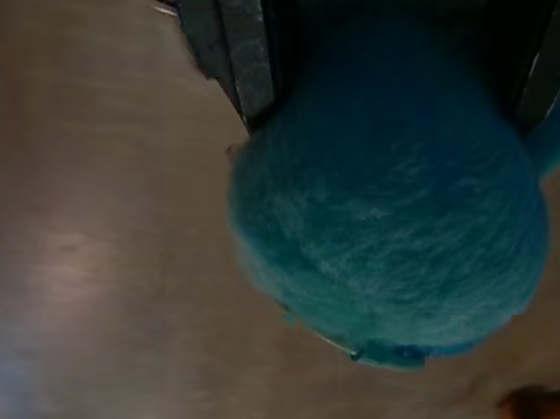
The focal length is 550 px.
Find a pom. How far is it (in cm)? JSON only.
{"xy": [391, 220], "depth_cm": 7.8}
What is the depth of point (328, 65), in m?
0.085
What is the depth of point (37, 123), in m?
0.237
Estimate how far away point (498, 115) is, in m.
0.087
